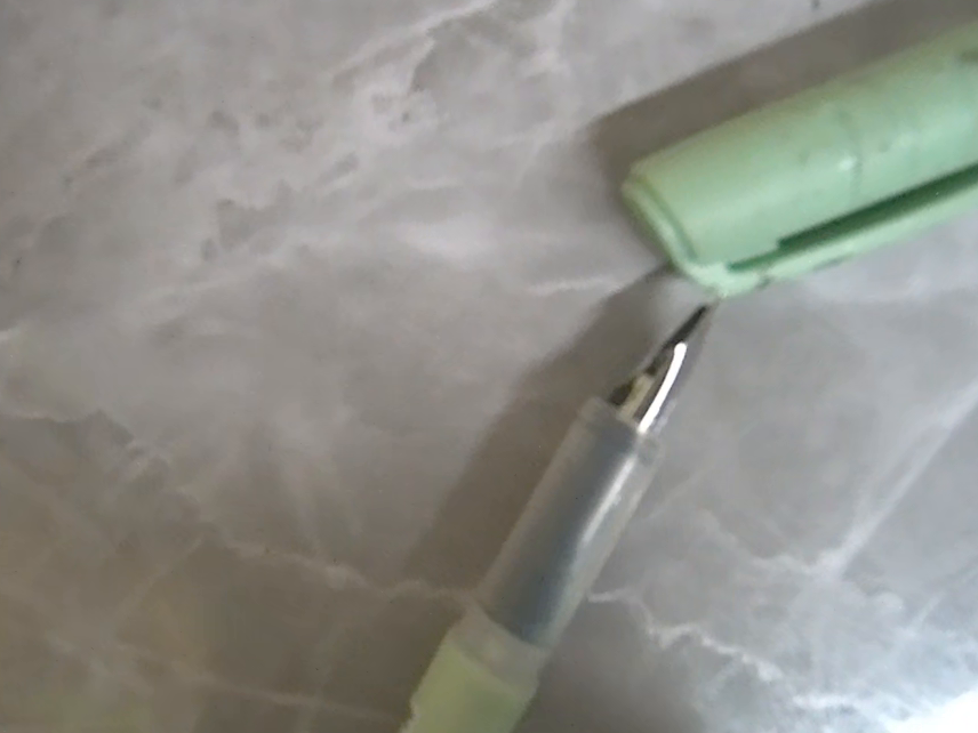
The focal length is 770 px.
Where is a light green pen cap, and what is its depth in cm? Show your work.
Position in the image: (976, 113)
Endpoints: (901, 51), (966, 209)
Span in pixels = sqrt((966 - 901)^2 + (209 - 51)^2) = 171 px
Physical span ≈ 1.8 cm
Depth = focal length * physical span / span in pixels = 770 * 1.8 / 171 = 8.1 cm
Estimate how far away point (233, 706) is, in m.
0.098
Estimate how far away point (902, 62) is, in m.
0.079
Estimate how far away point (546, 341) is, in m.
0.092
